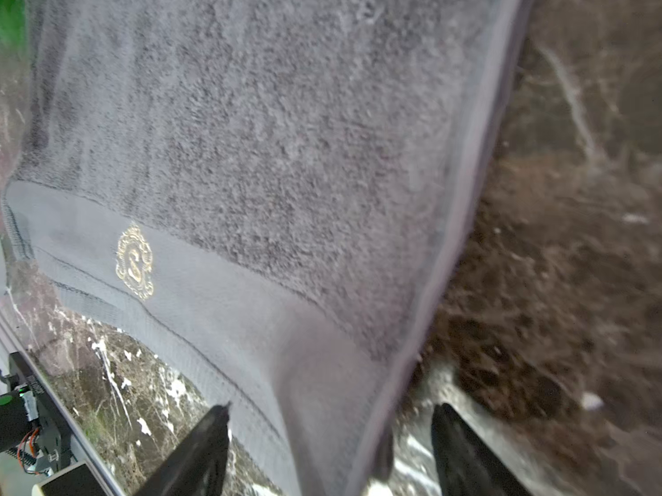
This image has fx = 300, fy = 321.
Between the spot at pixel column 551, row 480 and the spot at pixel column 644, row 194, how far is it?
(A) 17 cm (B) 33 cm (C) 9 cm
C
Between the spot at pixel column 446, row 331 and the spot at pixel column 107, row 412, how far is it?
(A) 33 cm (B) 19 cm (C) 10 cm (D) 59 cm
A
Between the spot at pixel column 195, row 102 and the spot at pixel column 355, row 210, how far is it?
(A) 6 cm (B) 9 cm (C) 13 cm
B
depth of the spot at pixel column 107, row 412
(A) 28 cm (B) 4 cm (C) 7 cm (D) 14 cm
A
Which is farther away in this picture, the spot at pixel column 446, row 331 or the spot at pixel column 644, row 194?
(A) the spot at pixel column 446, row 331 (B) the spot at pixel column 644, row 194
A
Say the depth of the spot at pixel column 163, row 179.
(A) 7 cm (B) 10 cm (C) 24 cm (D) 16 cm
D
